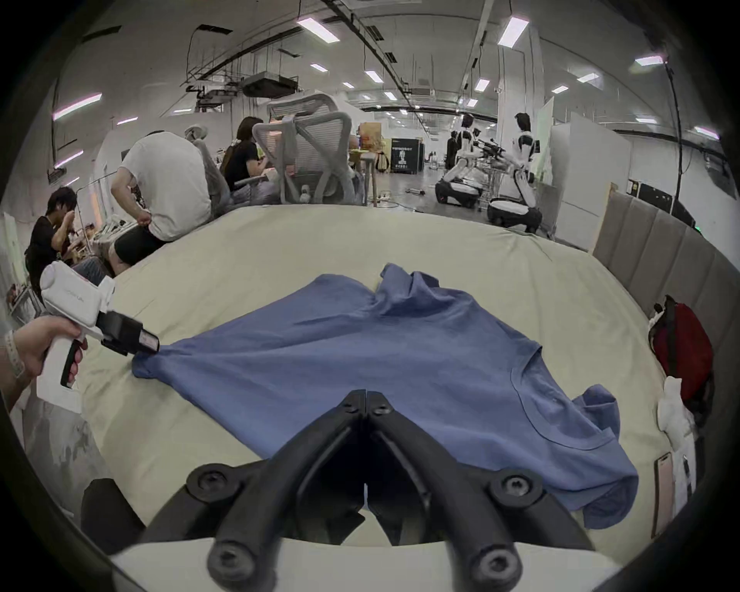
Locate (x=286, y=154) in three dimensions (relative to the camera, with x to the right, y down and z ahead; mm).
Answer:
(-415, -704, 893)

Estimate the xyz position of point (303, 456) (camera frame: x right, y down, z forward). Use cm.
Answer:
(-2.2, 5.4, 5.9)

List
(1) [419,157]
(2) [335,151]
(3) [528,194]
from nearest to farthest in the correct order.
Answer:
(2) [335,151] < (3) [528,194] < (1) [419,157]

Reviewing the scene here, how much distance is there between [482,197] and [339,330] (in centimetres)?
372.2

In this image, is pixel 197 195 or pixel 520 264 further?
pixel 197 195

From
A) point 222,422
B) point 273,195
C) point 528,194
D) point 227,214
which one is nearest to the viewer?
point 222,422

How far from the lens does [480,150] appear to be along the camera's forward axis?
2.466 metres

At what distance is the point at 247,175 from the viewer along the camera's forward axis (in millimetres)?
1353

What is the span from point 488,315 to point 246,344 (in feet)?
1.294

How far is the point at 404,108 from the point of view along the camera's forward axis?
17.113 feet

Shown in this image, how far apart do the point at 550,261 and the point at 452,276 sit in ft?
1.421

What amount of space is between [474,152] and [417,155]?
3.642 meters

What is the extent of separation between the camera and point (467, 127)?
2.459 metres

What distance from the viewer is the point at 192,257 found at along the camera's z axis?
56.8 centimetres

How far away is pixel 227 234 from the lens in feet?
2.362

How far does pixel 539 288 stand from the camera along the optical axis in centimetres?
42.9

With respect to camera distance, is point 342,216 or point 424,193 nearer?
point 342,216

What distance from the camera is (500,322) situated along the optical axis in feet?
1.069

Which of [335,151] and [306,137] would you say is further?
[335,151]

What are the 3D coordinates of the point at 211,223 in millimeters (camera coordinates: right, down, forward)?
(-817, -375, 902)

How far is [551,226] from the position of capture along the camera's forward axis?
213.5cm

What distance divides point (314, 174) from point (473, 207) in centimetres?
286.3

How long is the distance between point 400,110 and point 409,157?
179.0 cm
